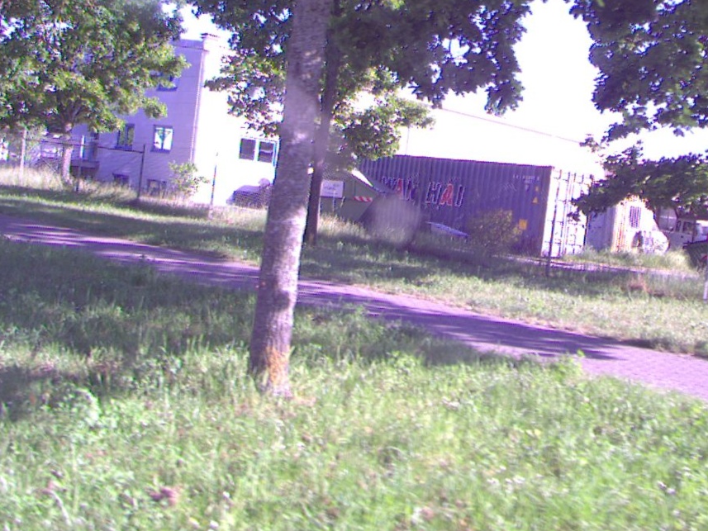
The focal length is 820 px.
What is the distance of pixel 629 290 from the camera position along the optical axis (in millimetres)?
14629

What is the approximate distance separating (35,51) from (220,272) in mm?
19058

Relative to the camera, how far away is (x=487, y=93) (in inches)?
279

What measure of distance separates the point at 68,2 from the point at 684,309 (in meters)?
18.6

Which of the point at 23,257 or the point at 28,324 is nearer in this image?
the point at 28,324

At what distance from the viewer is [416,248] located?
17.9 meters

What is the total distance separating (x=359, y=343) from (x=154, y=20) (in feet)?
58.8

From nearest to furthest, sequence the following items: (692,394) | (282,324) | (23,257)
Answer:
(282,324) → (692,394) → (23,257)

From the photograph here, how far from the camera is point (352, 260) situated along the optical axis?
13.6 m

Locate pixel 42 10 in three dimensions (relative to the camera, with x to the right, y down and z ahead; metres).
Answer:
(-10.29, -8.28, 29.17)

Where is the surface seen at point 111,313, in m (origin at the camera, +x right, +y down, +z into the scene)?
(-2.12, 0.40, 7.80)

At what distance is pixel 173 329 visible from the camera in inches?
283

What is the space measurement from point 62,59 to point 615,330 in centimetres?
2497

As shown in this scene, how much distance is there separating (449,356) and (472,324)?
2.25 metres

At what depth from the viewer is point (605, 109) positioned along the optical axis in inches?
580

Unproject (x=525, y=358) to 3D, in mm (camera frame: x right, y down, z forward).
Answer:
(1513, 790, 7059)

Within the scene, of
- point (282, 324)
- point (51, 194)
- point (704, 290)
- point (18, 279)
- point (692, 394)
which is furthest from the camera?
point (51, 194)

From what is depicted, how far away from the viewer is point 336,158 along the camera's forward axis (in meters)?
22.1

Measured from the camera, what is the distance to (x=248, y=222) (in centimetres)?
2148

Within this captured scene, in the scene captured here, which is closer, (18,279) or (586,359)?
(586,359)

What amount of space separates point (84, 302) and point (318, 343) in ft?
8.75

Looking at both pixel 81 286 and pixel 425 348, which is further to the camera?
pixel 81 286

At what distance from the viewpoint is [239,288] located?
33.5ft
